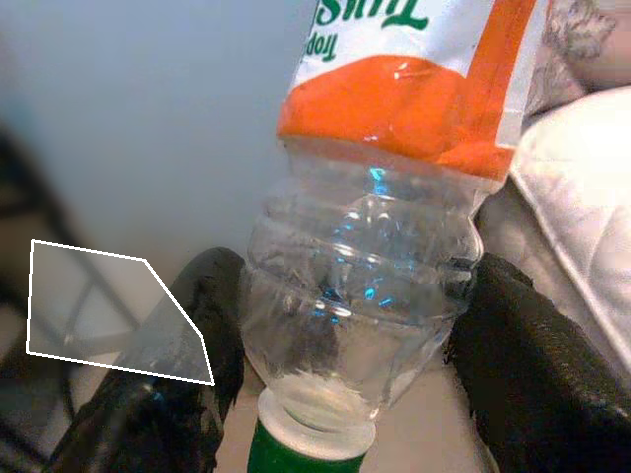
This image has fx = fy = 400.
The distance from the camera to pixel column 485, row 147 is 68mm.
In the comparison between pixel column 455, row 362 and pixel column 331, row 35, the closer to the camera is pixel column 331, row 35.
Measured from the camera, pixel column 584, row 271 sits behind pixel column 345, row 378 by 356mm.
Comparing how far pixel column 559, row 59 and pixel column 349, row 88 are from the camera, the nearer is pixel column 349, row 88.
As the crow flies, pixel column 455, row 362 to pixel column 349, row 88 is 63mm.
